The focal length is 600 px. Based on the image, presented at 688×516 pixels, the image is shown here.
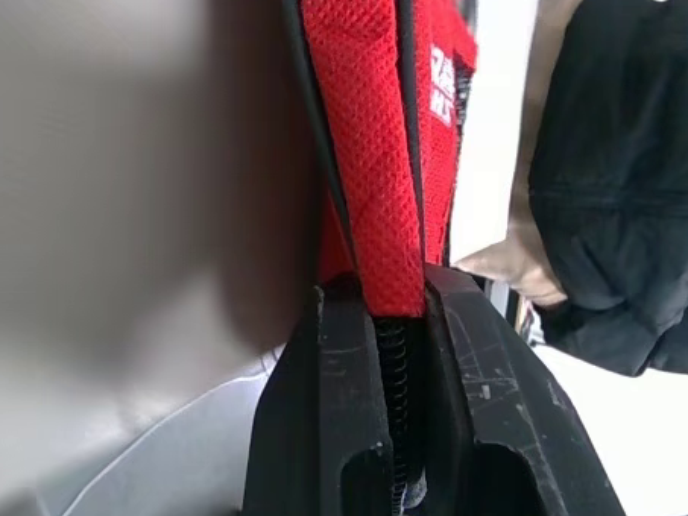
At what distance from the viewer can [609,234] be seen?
2.125ft

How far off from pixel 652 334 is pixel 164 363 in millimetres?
752

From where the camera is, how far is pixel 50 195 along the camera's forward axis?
7.7 centimetres

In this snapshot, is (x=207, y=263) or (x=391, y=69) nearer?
(x=391, y=69)

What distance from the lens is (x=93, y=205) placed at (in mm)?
83

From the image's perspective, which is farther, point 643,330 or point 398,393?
point 643,330

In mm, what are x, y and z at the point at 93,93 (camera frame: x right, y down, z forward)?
(-34, -22, 78)

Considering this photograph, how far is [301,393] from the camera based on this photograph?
67mm

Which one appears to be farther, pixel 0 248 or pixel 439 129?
pixel 439 129

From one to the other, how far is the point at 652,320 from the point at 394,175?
2.400 ft

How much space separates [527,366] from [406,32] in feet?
0.142

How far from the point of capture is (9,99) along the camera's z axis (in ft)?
0.228

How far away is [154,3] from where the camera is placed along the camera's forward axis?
0.084 m

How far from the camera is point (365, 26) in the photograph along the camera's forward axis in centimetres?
7.1

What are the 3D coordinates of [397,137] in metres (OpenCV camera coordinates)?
(0.007, -0.015, 0.073)

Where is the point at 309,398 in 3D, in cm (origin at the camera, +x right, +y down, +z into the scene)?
(-0.4, 1.5, 6.7)

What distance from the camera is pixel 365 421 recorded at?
6.3cm

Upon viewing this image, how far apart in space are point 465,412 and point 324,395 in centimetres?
1.5

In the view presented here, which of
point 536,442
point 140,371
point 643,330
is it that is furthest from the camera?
point 643,330

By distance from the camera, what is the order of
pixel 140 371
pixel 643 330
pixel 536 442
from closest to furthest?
pixel 536 442, pixel 140 371, pixel 643 330

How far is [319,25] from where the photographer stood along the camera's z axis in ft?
0.236

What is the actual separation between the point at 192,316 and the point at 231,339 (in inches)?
0.53
